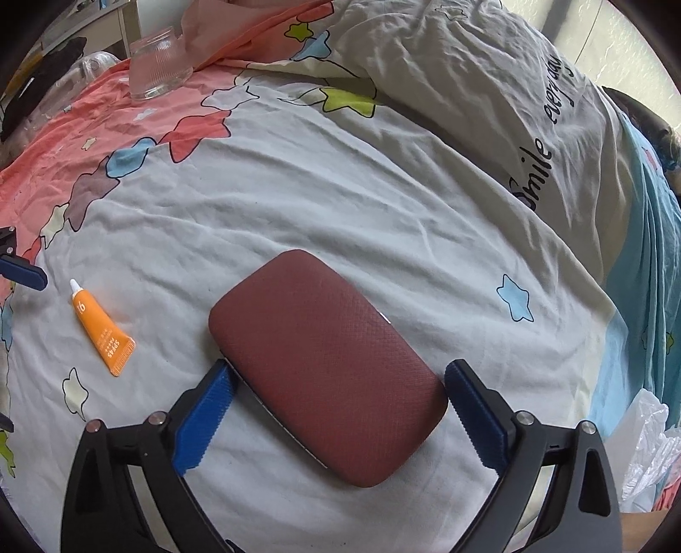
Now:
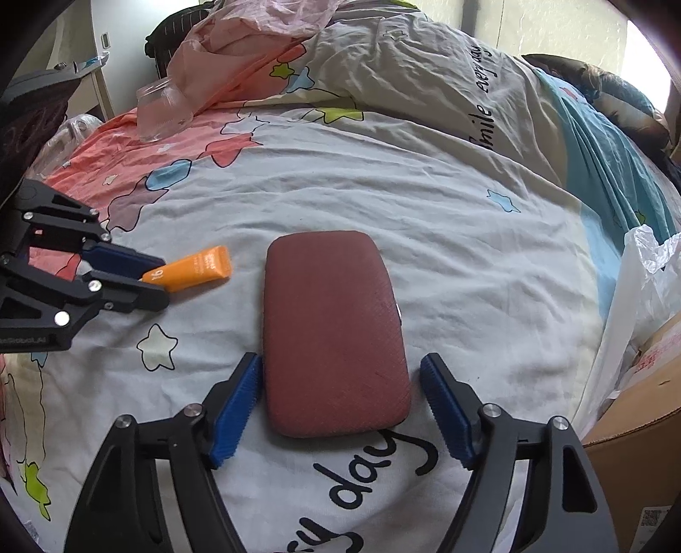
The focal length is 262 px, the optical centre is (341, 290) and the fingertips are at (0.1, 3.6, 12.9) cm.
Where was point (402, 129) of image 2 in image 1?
[418, 144]
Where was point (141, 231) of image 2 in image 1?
[82, 237]
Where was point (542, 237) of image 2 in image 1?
[540, 373]
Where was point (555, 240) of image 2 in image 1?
[556, 374]
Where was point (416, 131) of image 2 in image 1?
[438, 152]
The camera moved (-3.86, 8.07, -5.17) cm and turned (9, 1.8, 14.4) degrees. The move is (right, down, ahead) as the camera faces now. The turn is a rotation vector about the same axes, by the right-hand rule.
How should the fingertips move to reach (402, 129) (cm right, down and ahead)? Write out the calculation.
Match in image 1: (418, 144)
Lens distortion: too large to triangulate
Depth ≈ 23.5 cm
Right of the camera ≈ 6.5 cm
Down from the camera ≈ -17.2 cm
From the fingertips = (right, down, depth) - fingertips = (6.5, -17.2, 23.5) - (0.1, 3.6, 12.9) = (6.4, -20.8, 10.6) cm
Is that point where the fingertips would close? no
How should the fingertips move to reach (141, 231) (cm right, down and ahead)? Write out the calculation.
Match in image 1: (82, 237)
Lens distortion: too large to triangulate
Depth ≈ 16.9 cm
Right of the camera ≈ -16.8 cm
Down from the camera ≈ -5.0 cm
From the fingertips = (right, down, depth) - fingertips = (-16.8, -5.0, 16.9) - (0.1, 3.6, 12.9) = (-16.9, -8.6, 4.0) cm
Is that point where the fingertips would close? no
